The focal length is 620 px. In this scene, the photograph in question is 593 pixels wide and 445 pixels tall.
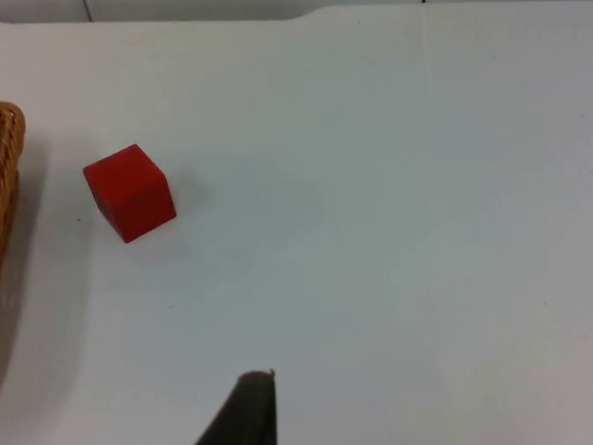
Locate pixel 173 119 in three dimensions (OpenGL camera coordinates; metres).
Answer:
(-0.122, 0.101, -0.620)

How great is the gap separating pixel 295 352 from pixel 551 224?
0.237 metres

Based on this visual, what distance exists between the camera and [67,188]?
1.845 ft

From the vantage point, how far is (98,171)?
501mm

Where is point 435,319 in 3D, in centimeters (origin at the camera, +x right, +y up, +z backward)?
(10.1, -7.1, -45.2)

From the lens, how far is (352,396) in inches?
16.35

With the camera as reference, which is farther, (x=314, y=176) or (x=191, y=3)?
(x=191, y=3)

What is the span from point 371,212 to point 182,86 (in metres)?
0.261

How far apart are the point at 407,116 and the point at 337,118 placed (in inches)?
2.67

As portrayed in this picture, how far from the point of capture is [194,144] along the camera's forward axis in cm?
59.4

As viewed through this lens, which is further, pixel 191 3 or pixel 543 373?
pixel 191 3

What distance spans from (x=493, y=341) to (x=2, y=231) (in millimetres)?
364

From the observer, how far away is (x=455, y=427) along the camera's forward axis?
39.8 cm

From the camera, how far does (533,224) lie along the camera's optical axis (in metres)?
0.508

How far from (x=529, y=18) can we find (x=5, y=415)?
0.645m

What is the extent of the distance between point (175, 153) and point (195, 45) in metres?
0.177

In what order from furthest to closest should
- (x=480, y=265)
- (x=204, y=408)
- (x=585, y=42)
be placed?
(x=585, y=42) → (x=480, y=265) → (x=204, y=408)

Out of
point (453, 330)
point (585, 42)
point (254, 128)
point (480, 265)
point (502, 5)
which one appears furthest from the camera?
point (502, 5)

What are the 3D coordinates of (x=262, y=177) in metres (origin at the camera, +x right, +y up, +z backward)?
(-0.030, 0.041, -0.561)

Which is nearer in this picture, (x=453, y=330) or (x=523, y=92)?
(x=453, y=330)

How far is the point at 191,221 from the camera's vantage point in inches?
20.81

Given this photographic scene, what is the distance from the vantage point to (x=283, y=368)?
43.1 centimetres

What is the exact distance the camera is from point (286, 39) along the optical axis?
0.704 metres
